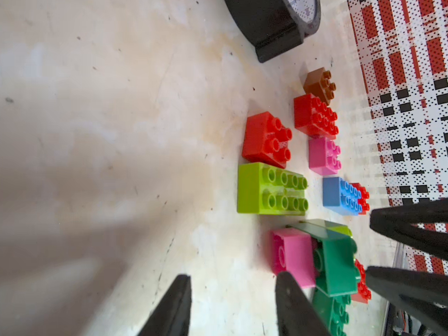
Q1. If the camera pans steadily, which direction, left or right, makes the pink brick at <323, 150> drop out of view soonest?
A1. left

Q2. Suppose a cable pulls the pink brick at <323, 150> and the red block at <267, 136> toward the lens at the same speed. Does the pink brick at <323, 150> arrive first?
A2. no

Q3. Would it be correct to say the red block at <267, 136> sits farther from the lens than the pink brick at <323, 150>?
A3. no

